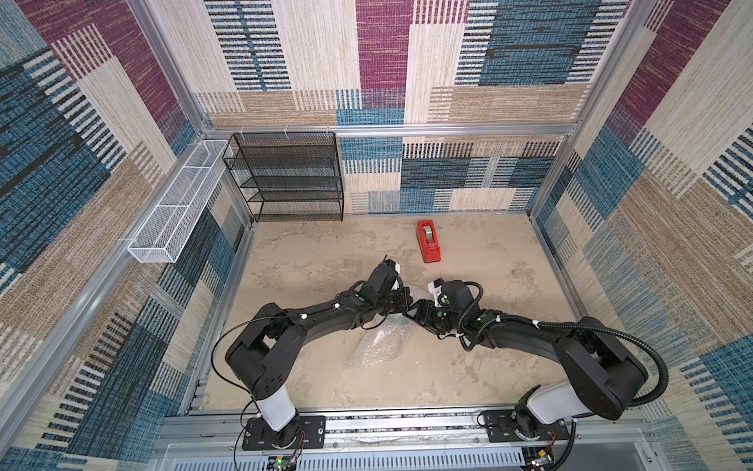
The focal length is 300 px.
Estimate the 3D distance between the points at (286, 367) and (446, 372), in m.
0.522
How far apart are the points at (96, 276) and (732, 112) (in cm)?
124.4
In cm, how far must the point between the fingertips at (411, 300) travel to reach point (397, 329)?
9.9
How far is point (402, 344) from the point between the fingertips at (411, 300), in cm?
12.8
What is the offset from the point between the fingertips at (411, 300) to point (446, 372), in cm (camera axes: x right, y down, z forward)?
9.3, 19.4, -4.9
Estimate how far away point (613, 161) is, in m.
0.832
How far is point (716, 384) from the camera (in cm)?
59.5
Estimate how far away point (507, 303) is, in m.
0.981
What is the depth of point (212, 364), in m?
0.459
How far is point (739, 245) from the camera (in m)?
0.544
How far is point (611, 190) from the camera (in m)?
0.843
